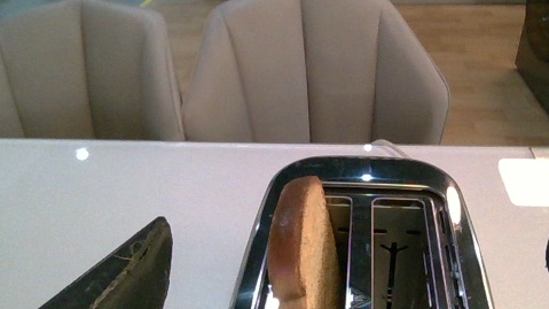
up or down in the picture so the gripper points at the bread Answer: Should be down.
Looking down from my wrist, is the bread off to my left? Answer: yes
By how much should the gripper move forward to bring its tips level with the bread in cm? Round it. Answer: 11 centimeters in the pointing direction.
